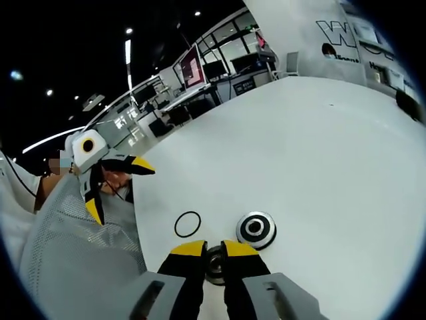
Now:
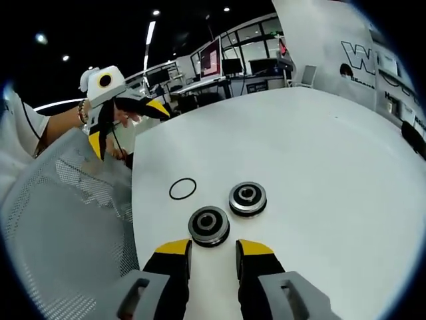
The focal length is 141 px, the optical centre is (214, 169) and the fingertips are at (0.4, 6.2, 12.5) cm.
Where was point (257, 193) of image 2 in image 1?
[265, 225]
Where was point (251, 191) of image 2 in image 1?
[258, 224]
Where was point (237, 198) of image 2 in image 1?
[245, 234]
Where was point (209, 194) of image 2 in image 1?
[215, 227]
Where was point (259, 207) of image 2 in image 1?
[269, 240]
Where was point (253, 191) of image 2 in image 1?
[261, 224]
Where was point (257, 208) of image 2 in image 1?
[268, 240]
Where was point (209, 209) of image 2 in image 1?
[217, 249]
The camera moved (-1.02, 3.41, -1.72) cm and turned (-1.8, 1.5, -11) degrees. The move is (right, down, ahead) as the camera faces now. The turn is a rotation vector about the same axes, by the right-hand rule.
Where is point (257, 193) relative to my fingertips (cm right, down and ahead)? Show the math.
In image 1: (265, 225)
Lens distortion: too large to triangulate
Estimated depth ≈ 14.9 cm
Right of the camera ≈ 4.8 cm
Down from the camera ≈ 2.7 cm
Offset = (right, down, depth) - fingertips = (4.8, 2.7, 14.9) - (0.4, 6.2, 12.5) = (4.4, -3.5, 2.4) cm
Between the fingers? no
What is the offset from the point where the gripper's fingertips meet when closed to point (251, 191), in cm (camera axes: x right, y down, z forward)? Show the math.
In image 1: (258, 224)
Lens distortion: too large to triangulate
Estimated depth ≈ 15.3 cm
Right of the camera = (x - centre x) * depth / focal length = (251 - 214) * 15.3 / 141 = 4.0 cm
Down from the camera = (y - centre y) * depth / focal length = (191 - 169) * 15.3 / 141 = 2.4 cm
Offset = (right, down, depth) - fingertips = (4.0, 2.4, 15.3) - (0.4, 6.2, 12.5) = (3.6, -3.8, 2.8) cm
Between the fingers? no
